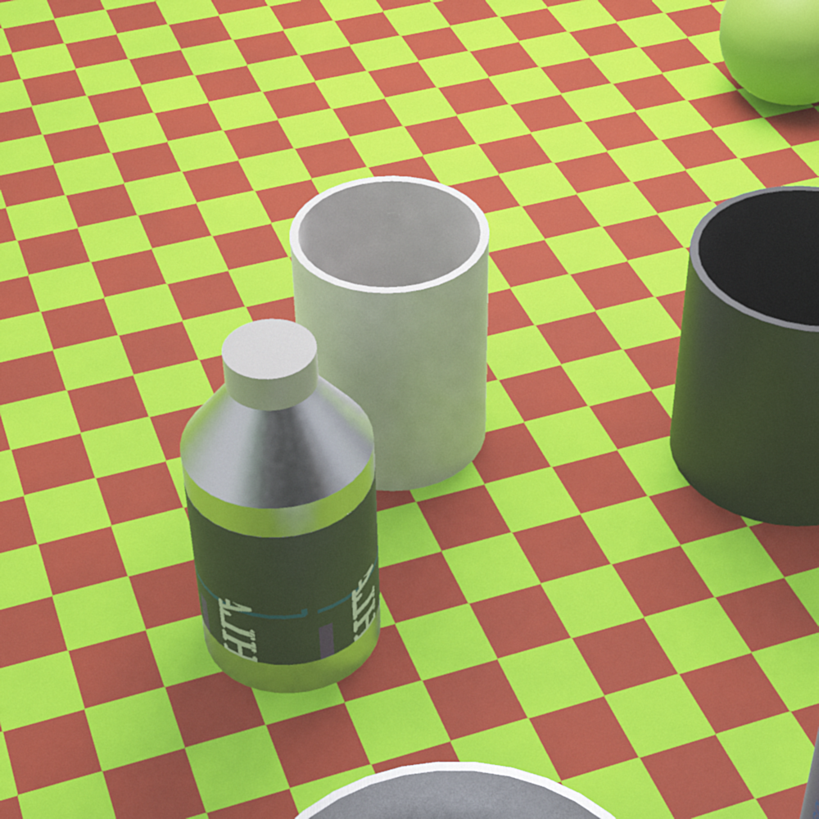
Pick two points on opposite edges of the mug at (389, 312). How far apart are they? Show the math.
True size: about 12.2 cm
Edge pixels: (389, 176), (389, 490)
Size in the image = 490 - 176 = 314 px
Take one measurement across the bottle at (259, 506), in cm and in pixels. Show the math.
True size: about 6.2 cm
Edge pixels: (188, 510), (376, 502)
Size in the image = sqrt((376 - 188)^2 + (510 - 502)^2) = 188 px
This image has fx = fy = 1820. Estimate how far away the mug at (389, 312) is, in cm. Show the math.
Distance = focal length * true size / size in the image = 1820 * 12.2 / 314 = 70.7 cm
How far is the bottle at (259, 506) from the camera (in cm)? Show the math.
Distance = focal length * true size / size in the image = 1820 * 6.2 / 188 = 60.0 cm
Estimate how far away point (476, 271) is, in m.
0.665
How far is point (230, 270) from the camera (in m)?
0.823
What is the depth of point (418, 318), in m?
0.658
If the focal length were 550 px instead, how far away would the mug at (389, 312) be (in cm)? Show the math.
Distance = focal length * true size / size in the image = 550 * 12.2 / 314 = 21.4 cm
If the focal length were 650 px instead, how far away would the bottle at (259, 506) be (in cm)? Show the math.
Distance = focal length * true size / size in the image = 650 * 6.2 / 188 = 21.4 cm
